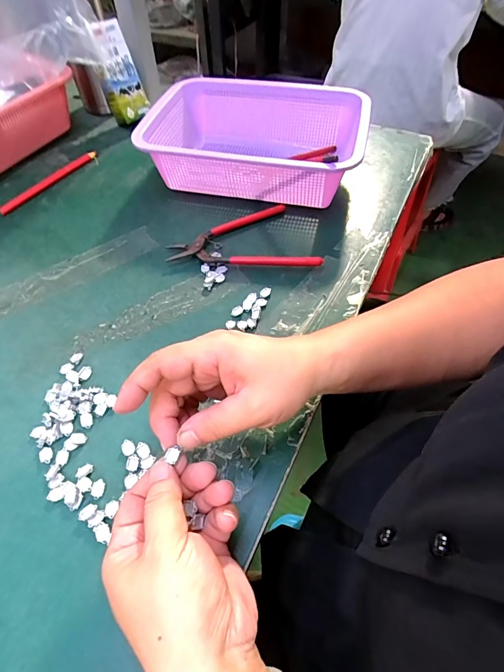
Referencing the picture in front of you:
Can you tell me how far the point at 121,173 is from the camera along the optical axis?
0.502m

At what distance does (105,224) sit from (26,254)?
9.6cm

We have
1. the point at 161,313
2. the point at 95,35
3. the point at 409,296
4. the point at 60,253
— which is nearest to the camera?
the point at 409,296

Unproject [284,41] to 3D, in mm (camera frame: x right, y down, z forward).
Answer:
(135, -1233, 1547)

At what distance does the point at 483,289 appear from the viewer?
0.931 feet

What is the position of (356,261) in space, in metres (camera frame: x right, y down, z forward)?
(0.114, -0.081, 0.403)

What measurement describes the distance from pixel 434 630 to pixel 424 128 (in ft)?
3.384

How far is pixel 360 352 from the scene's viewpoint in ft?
0.825

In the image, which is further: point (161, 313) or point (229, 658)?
point (161, 313)

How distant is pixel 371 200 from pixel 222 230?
275 mm

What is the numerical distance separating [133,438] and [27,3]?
2.051ft

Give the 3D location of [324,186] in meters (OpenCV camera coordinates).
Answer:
(0.080, -0.165, 0.406)

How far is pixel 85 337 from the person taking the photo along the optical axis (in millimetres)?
355

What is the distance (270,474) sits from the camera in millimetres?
281

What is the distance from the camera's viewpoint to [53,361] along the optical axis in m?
0.341

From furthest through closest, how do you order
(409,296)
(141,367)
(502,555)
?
(409,296) > (141,367) > (502,555)

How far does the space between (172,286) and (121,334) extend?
73 mm

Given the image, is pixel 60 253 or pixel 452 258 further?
pixel 452 258

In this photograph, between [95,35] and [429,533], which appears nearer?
[429,533]

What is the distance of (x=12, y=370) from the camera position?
335mm

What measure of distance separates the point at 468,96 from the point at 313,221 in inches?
34.99

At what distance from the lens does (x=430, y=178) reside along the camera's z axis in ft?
4.110

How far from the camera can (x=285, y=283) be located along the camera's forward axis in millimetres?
389
